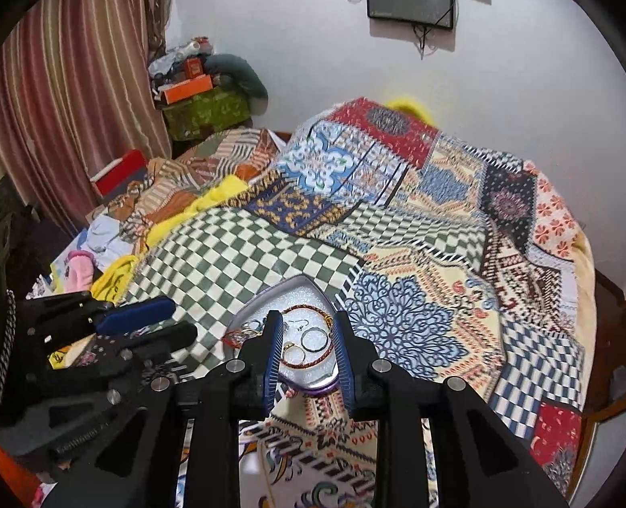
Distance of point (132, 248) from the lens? 55.2 centimetres
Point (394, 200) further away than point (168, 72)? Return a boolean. False
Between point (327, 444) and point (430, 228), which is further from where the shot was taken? Point (430, 228)
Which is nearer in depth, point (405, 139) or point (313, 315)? Point (313, 315)
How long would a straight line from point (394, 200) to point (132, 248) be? 65.6 centimetres
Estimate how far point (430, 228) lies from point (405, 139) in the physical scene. 29.2 centimetres
